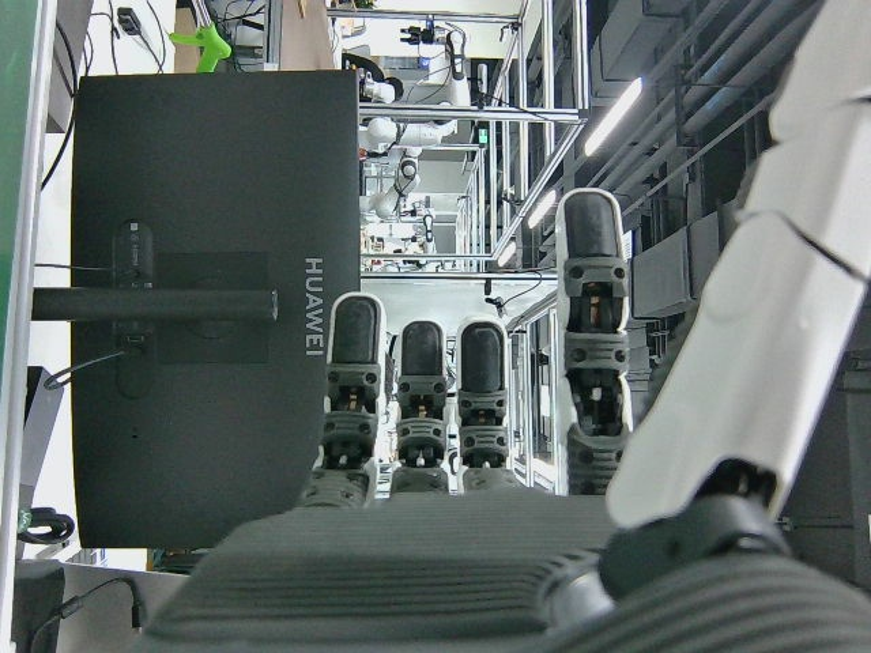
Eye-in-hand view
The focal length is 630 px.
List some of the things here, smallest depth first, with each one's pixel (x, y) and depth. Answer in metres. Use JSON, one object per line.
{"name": "black computer monitor", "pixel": [240, 182], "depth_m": 0.690}
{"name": "black coiled cable", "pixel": [61, 527], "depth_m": 0.693}
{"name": "green plastic clamp", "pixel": [214, 46], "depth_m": 1.185}

